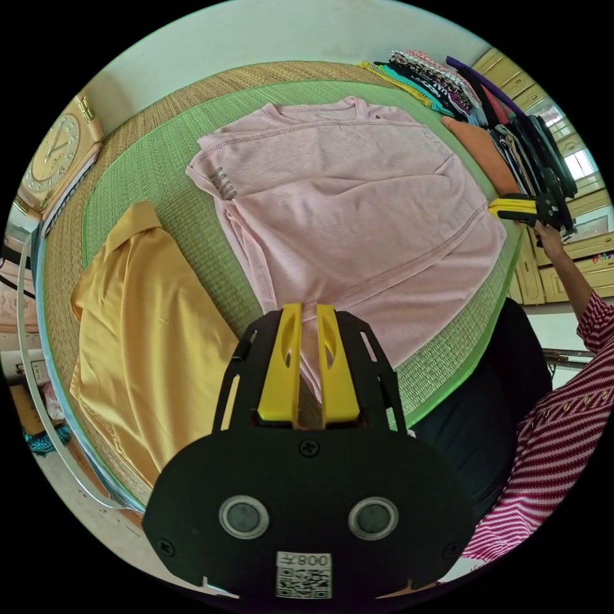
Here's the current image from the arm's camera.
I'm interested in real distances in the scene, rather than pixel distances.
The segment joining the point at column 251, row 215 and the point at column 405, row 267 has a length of 20 cm.
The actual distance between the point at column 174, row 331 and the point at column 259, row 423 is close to 15 cm.
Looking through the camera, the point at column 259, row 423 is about 6 cm away.
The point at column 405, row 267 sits 21 cm from the camera.
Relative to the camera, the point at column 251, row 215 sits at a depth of 18 cm.
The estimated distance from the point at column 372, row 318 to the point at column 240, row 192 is 23 cm.
